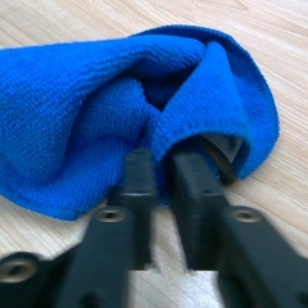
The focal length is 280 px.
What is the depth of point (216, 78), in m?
0.109
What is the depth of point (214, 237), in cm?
7.4
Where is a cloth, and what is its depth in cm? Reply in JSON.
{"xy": [59, 122], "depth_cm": 9.4}
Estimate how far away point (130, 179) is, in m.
0.081
